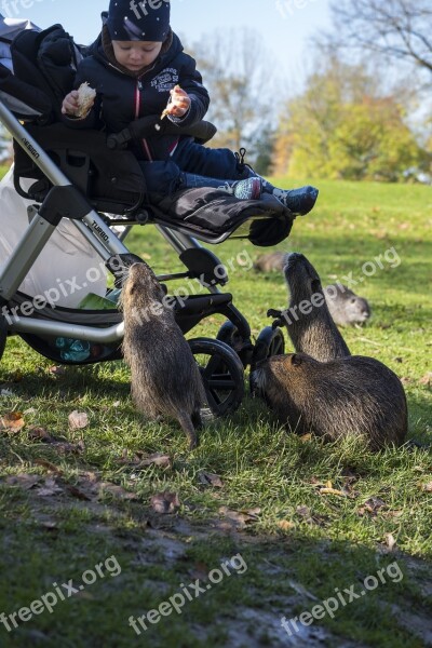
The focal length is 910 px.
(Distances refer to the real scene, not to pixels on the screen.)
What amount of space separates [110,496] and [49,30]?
2.39 m

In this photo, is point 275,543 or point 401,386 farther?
point 401,386

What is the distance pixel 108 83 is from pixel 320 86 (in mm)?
35060

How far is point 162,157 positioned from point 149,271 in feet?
2.24

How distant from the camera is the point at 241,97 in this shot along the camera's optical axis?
39.5 meters

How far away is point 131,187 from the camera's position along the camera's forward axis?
4465 mm

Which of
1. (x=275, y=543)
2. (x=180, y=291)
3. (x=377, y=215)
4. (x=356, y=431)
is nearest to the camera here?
(x=275, y=543)

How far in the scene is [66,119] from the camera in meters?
4.45

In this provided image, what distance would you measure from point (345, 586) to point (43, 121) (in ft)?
8.89

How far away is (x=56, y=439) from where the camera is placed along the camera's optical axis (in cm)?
416

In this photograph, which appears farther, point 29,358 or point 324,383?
point 29,358

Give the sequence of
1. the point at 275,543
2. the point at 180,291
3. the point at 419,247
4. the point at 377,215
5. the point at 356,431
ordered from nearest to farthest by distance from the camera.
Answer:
the point at 275,543
the point at 356,431
the point at 180,291
the point at 419,247
the point at 377,215

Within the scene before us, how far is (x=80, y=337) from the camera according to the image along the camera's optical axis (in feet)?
15.0

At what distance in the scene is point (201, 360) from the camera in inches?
239

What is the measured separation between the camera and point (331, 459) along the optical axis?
426 cm

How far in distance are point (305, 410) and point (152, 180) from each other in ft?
4.50

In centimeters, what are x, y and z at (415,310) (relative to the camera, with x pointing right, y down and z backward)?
(218, -15, -991)

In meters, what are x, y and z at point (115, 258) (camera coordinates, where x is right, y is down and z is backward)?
(-0.49, -0.32, -4.40)

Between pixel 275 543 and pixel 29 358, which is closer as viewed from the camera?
pixel 275 543

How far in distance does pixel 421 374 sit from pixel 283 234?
2.50 m

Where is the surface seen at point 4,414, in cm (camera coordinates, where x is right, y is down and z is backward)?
(-101, 43, -434)

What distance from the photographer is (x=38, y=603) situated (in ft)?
8.80

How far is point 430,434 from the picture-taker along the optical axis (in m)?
5.05
